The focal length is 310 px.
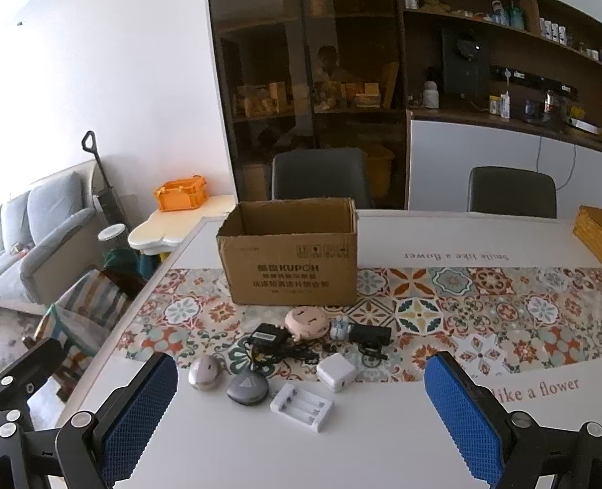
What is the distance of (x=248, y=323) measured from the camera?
530 millimetres

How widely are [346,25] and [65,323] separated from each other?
1517 millimetres

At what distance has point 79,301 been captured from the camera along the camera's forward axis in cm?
55.1

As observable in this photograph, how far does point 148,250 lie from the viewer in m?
1.469

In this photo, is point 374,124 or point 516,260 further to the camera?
point 374,124

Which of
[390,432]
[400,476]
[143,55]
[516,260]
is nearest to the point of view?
[400,476]

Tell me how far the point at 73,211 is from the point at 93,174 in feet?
1.033

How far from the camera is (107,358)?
1.524 feet

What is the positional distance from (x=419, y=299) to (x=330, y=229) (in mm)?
227

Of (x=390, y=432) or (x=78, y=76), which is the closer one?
(x=390, y=432)

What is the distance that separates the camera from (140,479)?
0.271 metres

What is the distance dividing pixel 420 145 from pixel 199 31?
4.605ft

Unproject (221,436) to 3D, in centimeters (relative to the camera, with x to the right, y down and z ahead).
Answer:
(-10.6, 25.2, 33.8)

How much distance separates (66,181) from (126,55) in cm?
102.3

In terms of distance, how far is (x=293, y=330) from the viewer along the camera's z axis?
1.515ft

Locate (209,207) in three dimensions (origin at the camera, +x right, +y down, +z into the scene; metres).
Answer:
(-0.528, -0.221, 1.724)

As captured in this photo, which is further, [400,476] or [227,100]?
[227,100]

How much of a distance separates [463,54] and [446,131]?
0.549m

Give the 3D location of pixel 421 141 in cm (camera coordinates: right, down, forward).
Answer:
(50.6, -44.2, 117.1)

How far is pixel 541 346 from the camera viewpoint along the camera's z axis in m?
0.388

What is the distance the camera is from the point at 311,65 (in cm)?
120.9

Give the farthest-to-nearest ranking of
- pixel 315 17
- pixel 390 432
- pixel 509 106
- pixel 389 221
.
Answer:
pixel 509 106 > pixel 315 17 > pixel 389 221 > pixel 390 432

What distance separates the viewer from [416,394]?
0.367 metres
